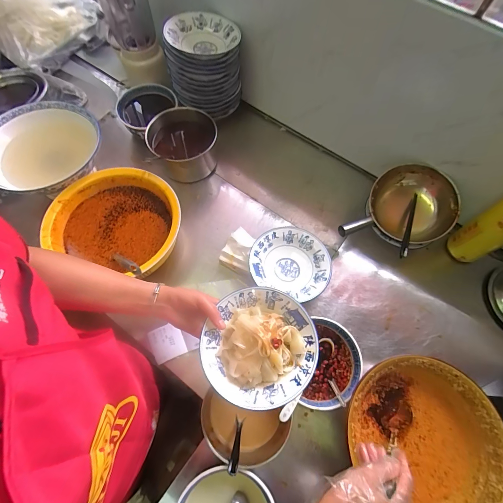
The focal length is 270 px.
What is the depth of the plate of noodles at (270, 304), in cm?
47.1
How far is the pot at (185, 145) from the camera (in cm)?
82.4
